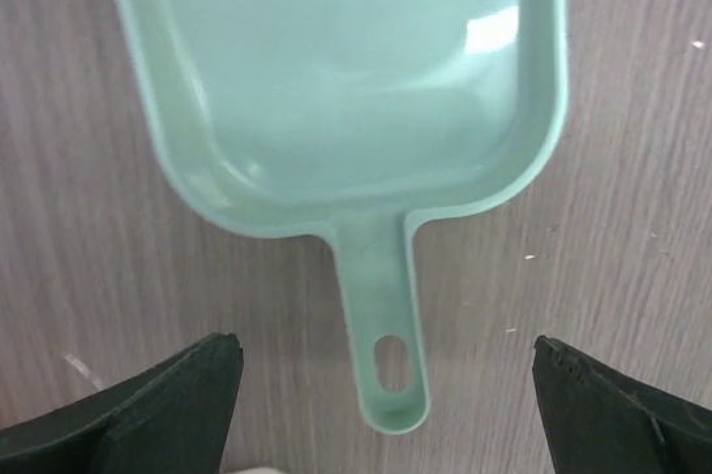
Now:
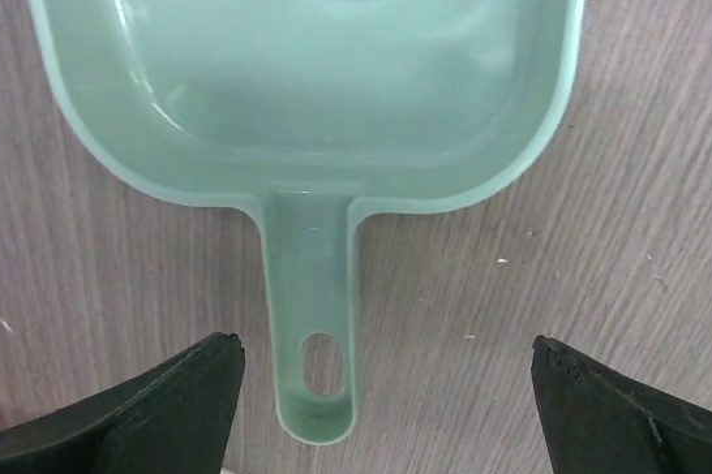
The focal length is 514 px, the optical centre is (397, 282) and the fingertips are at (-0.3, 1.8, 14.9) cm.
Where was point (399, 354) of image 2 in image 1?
[452, 355]
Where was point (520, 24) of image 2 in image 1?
[517, 62]
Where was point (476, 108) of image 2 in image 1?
[491, 132]
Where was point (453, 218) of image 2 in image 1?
[483, 226]
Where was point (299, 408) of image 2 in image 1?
[376, 404]
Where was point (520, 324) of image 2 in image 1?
[554, 312]
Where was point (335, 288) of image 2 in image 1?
[399, 292]
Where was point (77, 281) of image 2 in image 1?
[162, 333]
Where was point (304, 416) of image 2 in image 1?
[381, 411]
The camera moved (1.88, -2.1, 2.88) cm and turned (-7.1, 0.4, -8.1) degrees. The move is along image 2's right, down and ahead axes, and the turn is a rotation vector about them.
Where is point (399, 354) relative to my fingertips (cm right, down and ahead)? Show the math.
In image 1: (452, 355)
Lens distortion: small
Corrected for the turn = (452, 355) rotated by (7.1, -0.4, 8.1) degrees = (442, 298)
Shift in y = 298 - 354 = -56 px
Pixels from centre = 298 - 282 = 16 px
Depth = (focal length * move down - pixels from centre * move ahead) / shift = (514 * (-2.1) - 16 * 2.88) / (-56) = (-1079.4 - 46.08) / (-56) = -1125.48 / (-56) = 20.1 cm
Right of the camera = (x - centre x) * depth / focal length = (399 - 397) * 20.1 / 514 = 0.1 cm
Down from the camera = (y - centre y) * depth / focal length = (354 - 282) * 20.1 / 514 = 2.8 cm
From the fingertips = (right, down, depth) - fingertips = (0.1, 2.8, 20.1) - (-0.3, 1.8, 14.9) = (0.4, 1.0, 5.2) cm
Is that point where the fingertips would close? no
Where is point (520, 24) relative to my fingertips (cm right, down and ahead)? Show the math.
In image 1: (517, 62)
Lens distortion: small
Corrected for the turn = (517, 62) rotated by (7.1, -0.4, 8.1) degrees = (557, 3)
Shift in x = 557 - 520 = 37 px
Pixels from centre = 557 - 397 = 160 px
Depth = (focal length * move right - pixels from centre * move ahead) / shift = (514 * 1.88 - 160 * 2.88) / 37 = (966.32 - 460.8) / 37 = 505.52 / 37 = 13.7 cm
Right of the camera = (x - centre x) * depth / focal length = (520 - 397) * 13.7 / 514 = 3.3 cm
Down from the camera = (y - centre y) * depth / focal length = (24 - 282) * 13.7 / 514 = -6.9 cm
From the fingertips = (right, down, depth) - fingertips = (3.3, -6.9, 13.7) - (-0.3, 1.8, 14.9) = (3.6, -8.7, -1.2) cm
Is that point where the fingertips would close? no
